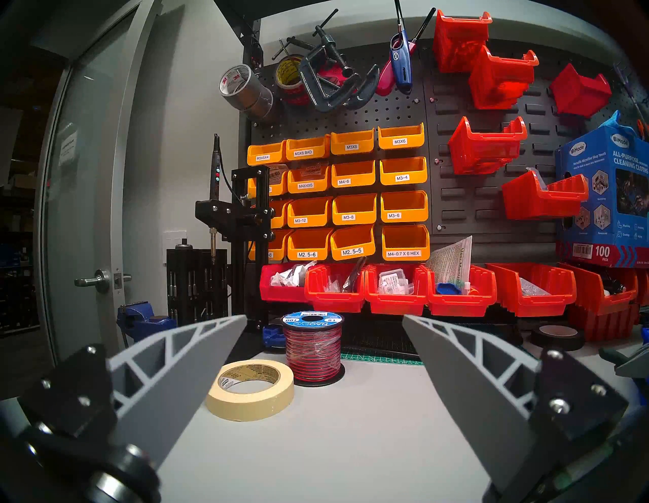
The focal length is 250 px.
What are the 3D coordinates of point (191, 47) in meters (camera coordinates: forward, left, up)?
(0.860, 0.558, 0.859)

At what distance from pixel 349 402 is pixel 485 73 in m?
0.609

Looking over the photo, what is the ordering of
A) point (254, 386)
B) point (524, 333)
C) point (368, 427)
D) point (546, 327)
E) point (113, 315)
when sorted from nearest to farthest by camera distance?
point (368, 427)
point (254, 386)
point (546, 327)
point (524, 333)
point (113, 315)

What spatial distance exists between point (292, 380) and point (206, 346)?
0.256 metres

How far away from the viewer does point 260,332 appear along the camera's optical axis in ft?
1.713

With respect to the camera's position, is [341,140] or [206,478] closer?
[206,478]

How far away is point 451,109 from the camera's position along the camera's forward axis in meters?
0.520

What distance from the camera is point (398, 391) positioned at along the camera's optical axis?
315mm

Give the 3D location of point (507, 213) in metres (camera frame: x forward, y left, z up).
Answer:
(0.481, -0.389, 0.082)

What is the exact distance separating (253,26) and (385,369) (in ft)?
3.220

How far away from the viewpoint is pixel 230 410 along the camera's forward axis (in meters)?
0.253

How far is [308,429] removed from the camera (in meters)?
0.245

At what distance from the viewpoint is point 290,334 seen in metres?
0.348

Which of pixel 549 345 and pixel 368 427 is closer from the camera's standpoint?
pixel 368 427

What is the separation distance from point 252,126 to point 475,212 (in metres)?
0.609

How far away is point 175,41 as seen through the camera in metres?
0.885

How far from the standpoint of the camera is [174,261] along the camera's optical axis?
464 mm

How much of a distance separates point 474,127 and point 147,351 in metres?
0.668

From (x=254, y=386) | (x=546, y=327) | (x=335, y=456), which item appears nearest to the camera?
(x=335, y=456)

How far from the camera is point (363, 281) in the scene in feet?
1.316

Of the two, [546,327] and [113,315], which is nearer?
[546,327]

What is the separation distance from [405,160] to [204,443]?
571 mm

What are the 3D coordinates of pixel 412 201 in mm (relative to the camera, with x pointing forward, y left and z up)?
(514, -188, 108)
